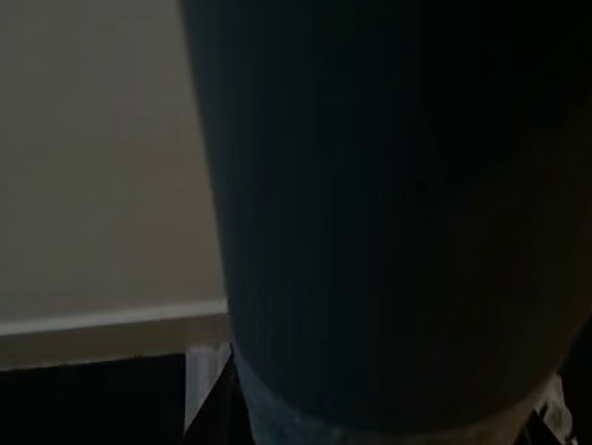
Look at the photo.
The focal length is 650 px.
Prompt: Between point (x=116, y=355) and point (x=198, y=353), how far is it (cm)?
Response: 12.1

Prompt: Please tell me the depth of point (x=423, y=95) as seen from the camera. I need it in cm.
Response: 4.1

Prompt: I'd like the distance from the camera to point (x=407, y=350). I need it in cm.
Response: 5.0

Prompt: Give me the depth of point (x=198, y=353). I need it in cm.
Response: 88.8

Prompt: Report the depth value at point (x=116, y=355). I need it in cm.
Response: 90.5

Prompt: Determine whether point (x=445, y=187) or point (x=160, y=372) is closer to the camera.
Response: point (x=445, y=187)

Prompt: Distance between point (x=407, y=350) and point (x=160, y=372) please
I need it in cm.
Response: 88.1

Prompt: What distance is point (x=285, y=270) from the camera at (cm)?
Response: 5.1

